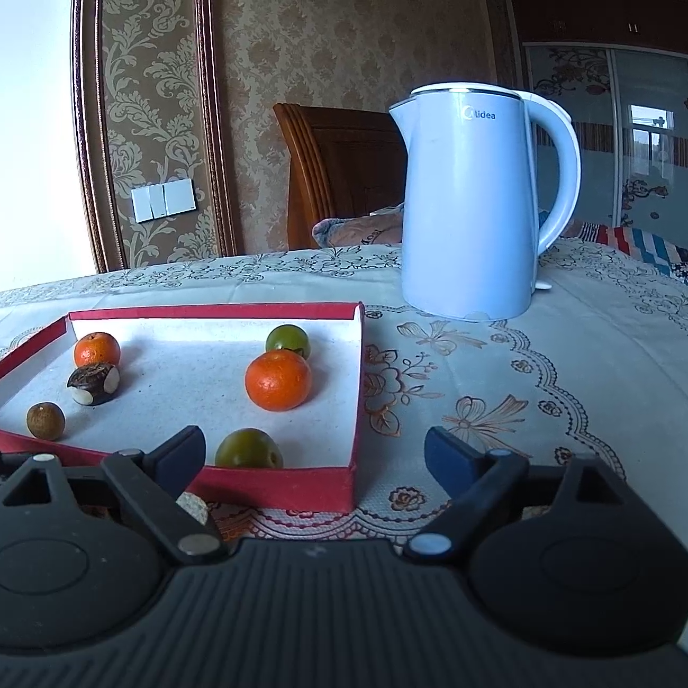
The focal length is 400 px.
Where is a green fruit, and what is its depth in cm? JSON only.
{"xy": [248, 447], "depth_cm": 18.2}
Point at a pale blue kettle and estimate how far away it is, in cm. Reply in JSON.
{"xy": [474, 242], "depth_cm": 34.4}
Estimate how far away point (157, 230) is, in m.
0.968
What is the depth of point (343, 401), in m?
0.261
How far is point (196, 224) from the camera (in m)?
1.039
